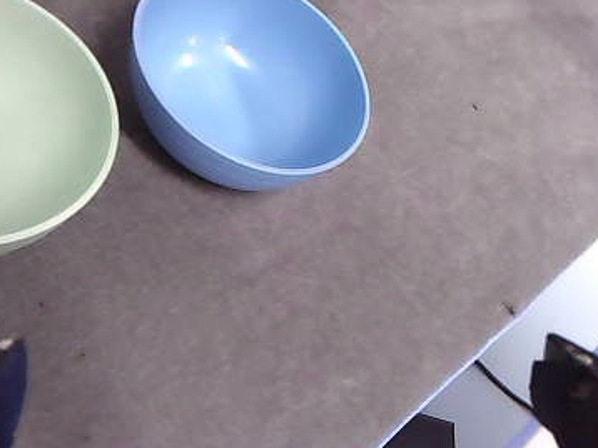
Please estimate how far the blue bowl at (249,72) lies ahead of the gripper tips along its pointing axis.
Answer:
around 345 mm
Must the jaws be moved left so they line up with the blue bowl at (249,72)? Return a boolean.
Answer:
true
